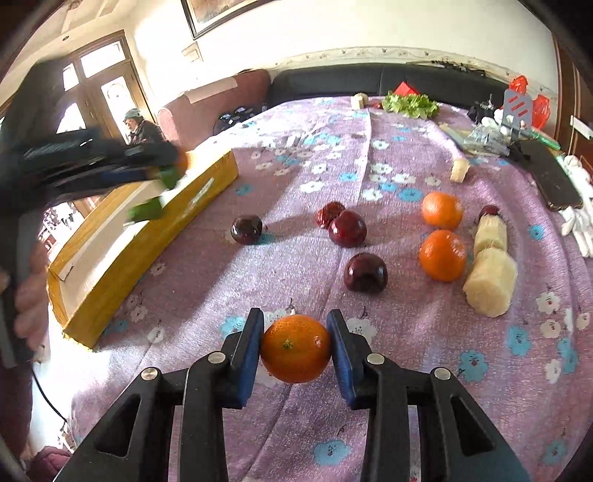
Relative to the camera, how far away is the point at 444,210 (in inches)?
5.74

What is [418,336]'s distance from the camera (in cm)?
11.4

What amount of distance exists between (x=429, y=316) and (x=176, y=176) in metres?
0.193

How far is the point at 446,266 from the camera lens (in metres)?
0.119

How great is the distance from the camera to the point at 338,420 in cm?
9.5

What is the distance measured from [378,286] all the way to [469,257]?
86 millimetres

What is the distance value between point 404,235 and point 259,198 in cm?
15.8

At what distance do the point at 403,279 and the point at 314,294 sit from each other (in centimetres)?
6.3

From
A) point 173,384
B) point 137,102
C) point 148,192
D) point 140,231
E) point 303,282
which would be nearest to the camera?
point 173,384

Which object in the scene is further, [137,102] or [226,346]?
[137,102]

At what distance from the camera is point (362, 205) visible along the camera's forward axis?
0.203m

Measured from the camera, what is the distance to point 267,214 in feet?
0.737

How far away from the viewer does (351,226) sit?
0.525ft

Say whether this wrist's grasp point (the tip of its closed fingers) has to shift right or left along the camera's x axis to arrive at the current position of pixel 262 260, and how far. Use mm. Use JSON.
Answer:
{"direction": "left", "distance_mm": 26}

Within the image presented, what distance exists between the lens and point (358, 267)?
0.135 m

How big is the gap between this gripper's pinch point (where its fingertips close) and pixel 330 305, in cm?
2.8

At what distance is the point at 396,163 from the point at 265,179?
0.166 m

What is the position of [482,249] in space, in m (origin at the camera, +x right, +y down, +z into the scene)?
(0.133, -0.005, 0.120)

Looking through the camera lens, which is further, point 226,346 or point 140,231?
point 140,231

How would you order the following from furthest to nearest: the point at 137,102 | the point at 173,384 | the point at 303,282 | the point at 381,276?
the point at 137,102
the point at 303,282
the point at 381,276
the point at 173,384

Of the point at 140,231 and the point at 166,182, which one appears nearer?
the point at 166,182

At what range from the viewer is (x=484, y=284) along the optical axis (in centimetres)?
9.9

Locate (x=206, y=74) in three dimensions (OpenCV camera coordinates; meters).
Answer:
(-0.895, -1.863, 1.658)

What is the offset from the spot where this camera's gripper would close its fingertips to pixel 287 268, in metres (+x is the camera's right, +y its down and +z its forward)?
(-0.006, -0.027, 0.044)

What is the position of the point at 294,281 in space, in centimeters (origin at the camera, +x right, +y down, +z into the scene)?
(0.1, 1.8, 16.3)

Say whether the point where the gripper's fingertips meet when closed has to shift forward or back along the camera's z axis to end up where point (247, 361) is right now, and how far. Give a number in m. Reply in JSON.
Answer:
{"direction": "back", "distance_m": 0.053}

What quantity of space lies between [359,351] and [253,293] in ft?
0.332
